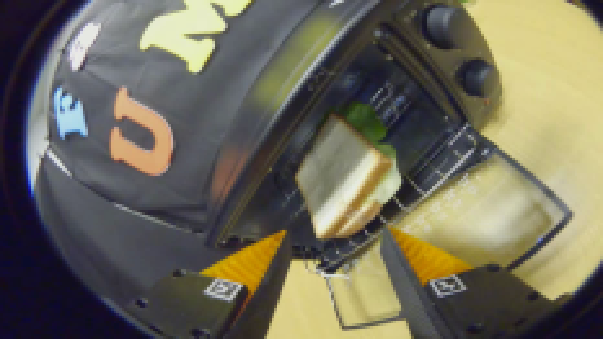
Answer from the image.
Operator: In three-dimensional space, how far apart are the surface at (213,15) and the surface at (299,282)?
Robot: About 76.9 centimeters, straight-line.
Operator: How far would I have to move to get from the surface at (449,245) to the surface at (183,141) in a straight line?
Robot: It comes to 71.6 centimeters.
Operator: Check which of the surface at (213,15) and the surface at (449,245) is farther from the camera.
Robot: The surface at (213,15) is further away.
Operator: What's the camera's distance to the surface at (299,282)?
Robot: Looks like 31.1 centimeters.
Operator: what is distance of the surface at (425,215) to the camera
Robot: The depth is 19.1 centimeters.
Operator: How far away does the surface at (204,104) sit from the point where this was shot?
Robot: That's 54.0 centimeters.
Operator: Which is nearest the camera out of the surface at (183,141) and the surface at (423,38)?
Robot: Going with the surface at (423,38).
